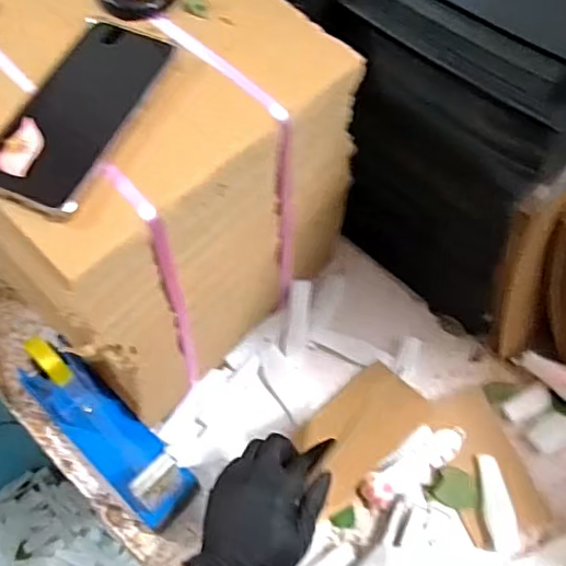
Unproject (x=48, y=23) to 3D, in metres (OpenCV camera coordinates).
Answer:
(-0.181, -0.201, 0.481)

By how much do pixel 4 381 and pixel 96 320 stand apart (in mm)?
290

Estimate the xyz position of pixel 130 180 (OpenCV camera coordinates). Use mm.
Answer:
(-100, -68, 412)

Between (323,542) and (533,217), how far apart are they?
0.340 meters

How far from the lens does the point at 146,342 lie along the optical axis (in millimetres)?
491

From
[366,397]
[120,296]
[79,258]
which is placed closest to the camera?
[79,258]

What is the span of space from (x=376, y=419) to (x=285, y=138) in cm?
31.6

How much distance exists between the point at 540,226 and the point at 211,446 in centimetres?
35.3

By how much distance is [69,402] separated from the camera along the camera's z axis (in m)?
0.587

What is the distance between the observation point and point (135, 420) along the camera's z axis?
0.593 meters

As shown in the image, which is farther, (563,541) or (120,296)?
(563,541)

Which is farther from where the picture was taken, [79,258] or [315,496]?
[315,496]

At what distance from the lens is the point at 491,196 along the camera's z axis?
1.888ft

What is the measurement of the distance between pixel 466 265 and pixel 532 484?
0.219 m

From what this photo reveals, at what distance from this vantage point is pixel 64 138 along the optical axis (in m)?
0.537

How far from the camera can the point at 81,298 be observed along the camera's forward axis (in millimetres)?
397

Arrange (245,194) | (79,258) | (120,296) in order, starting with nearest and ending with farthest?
1. (79,258)
2. (120,296)
3. (245,194)

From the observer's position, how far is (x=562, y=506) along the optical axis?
2.051ft

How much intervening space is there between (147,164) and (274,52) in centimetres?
14.0

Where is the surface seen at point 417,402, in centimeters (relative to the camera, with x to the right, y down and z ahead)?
(13.6, 12.1, 65.1)

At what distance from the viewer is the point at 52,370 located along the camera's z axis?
1.721 feet

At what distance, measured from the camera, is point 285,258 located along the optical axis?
61.1 cm

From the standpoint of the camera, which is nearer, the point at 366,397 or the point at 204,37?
the point at 204,37
